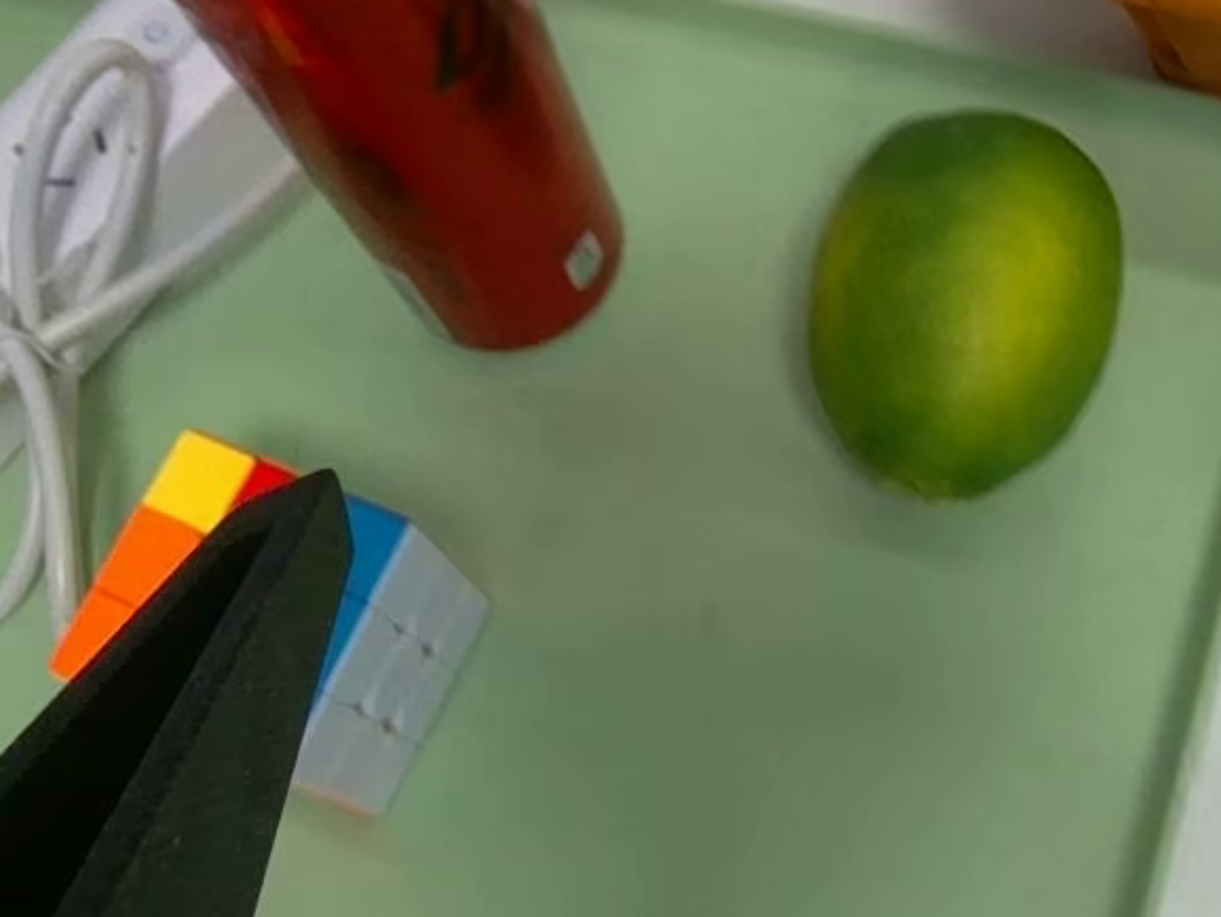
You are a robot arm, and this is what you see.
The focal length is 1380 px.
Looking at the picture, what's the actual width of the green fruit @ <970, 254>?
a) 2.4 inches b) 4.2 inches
a) 2.4 inches
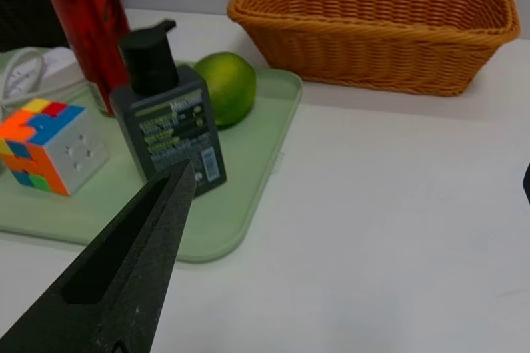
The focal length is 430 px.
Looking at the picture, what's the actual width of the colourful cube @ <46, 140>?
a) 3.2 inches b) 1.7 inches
a) 3.2 inches
